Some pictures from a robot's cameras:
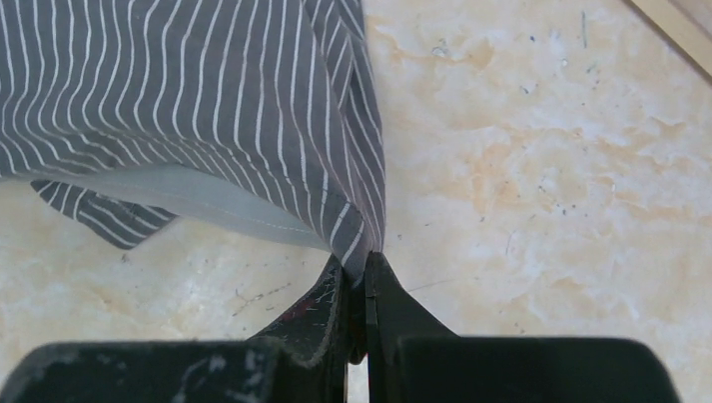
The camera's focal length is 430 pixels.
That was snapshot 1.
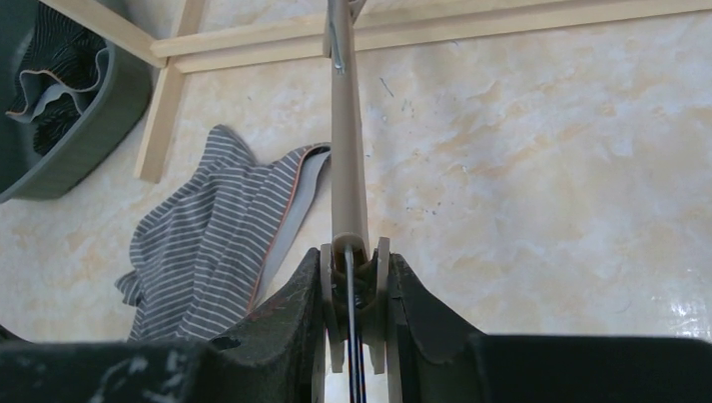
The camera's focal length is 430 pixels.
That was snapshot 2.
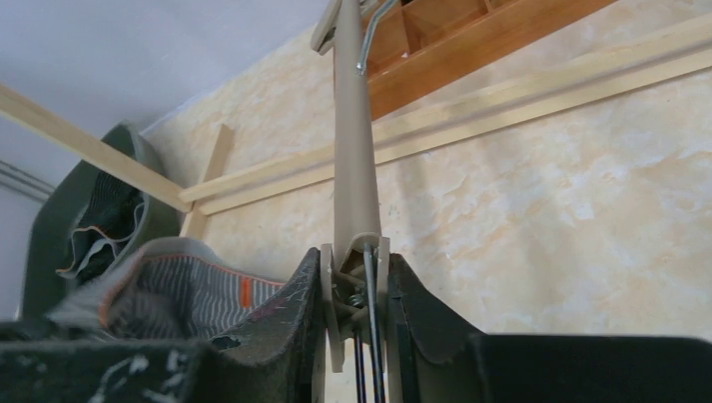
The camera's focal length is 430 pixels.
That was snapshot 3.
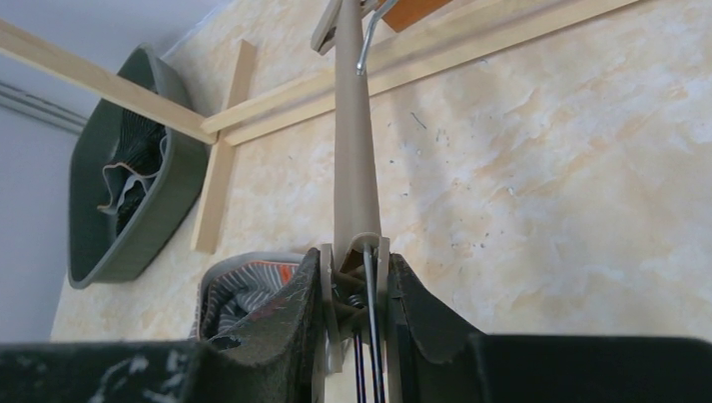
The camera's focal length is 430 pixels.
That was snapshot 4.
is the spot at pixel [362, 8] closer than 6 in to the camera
No
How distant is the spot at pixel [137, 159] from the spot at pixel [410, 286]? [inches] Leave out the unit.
21.6
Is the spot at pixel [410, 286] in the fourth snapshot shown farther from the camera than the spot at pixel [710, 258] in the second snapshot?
No
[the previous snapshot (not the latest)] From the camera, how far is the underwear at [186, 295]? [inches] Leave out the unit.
15.1
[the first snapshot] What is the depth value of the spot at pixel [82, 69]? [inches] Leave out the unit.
7.9
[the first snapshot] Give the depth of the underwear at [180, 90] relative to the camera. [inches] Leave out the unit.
7.4
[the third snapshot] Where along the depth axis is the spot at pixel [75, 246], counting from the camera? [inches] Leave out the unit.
24.8
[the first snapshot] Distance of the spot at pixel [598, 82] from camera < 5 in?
No
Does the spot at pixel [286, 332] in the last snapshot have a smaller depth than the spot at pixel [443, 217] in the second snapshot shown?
Yes
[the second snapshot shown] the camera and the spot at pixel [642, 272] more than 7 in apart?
Yes
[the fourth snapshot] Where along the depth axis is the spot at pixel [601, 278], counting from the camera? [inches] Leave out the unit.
8.9
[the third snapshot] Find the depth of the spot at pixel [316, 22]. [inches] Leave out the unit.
26.3
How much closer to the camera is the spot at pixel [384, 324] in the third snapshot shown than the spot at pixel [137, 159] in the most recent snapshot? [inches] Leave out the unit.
17.0
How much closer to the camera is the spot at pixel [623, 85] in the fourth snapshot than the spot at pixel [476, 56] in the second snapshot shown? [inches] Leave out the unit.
3.6
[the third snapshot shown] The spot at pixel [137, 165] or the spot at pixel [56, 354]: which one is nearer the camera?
spot at pixel [56, 354]
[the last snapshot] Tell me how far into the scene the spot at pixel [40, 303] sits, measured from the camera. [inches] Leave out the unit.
30.5
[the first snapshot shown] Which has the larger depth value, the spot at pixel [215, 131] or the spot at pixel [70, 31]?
spot at pixel [70, 31]
